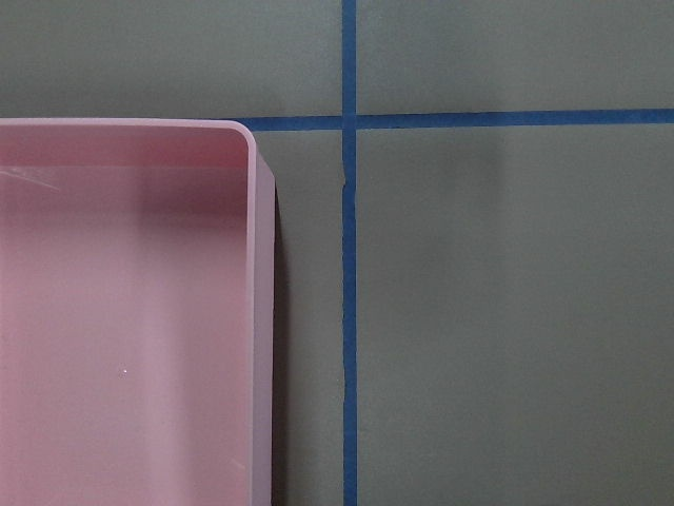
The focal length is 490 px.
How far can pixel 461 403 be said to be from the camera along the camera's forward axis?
35.9cm

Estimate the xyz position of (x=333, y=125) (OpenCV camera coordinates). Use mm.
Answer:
(-4, -92, 357)

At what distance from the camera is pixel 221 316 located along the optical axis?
36.4cm

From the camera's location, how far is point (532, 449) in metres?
0.357

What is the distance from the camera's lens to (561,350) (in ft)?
1.162

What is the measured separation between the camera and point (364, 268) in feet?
1.179

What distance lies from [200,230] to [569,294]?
27.4cm

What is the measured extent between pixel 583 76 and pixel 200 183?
0.943 ft

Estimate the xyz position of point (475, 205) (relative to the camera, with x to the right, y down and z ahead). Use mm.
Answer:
(100, -34, 354)

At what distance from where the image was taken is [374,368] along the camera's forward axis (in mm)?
362

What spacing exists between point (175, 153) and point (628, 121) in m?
0.317

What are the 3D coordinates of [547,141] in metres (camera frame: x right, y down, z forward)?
(0.150, -0.079, 0.349)

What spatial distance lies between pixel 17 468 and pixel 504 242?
1.345 feet

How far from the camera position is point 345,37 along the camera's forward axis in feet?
1.163

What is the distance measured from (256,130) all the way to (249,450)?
22.0 cm

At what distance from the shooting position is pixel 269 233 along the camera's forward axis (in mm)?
323

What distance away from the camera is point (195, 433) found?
0.368 m

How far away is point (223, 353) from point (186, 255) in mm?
78
